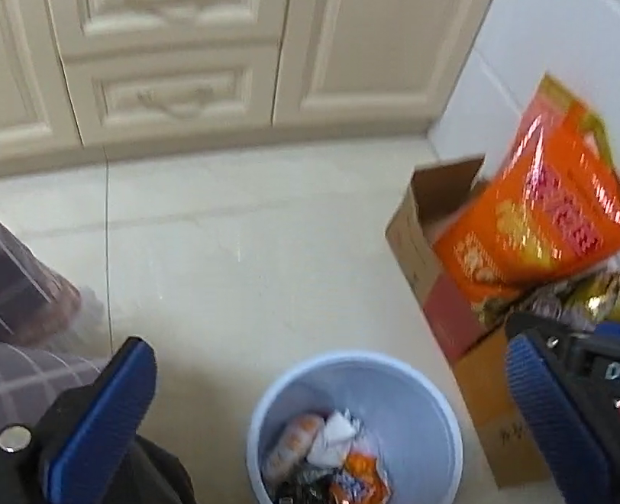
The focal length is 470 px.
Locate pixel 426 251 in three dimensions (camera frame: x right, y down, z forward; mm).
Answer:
(195, 1, 775)

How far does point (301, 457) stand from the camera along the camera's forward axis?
0.655 m

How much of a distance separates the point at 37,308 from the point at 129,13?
56.5 cm

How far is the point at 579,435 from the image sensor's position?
0.244 feet

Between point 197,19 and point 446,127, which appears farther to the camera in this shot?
point 446,127

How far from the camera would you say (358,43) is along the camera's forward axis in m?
0.833

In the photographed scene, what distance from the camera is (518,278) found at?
2.426 feet

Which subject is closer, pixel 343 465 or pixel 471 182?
pixel 343 465

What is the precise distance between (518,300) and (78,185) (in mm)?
916

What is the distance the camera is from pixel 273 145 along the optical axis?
1.042 metres

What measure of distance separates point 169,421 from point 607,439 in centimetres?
75.5

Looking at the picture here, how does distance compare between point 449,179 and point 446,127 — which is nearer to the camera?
point 449,179

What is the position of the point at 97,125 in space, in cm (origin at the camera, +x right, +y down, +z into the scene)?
(-42.4, -24.2, 84.1)

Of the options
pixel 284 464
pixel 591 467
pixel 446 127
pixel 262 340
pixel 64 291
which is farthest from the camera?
pixel 446 127

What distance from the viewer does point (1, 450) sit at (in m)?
0.066

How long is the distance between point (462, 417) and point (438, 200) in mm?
427

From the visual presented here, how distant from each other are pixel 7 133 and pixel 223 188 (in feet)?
1.573

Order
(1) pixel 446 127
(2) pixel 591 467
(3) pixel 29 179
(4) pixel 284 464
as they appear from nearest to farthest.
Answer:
(2) pixel 591 467 → (4) pixel 284 464 → (3) pixel 29 179 → (1) pixel 446 127

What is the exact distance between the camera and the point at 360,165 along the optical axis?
3.512 ft

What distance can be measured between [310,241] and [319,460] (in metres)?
0.439

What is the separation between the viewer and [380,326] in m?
0.871

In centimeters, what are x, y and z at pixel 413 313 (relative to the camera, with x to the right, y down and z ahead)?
(19.9, 12.1, 89.3)

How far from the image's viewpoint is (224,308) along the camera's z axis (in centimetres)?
84.3
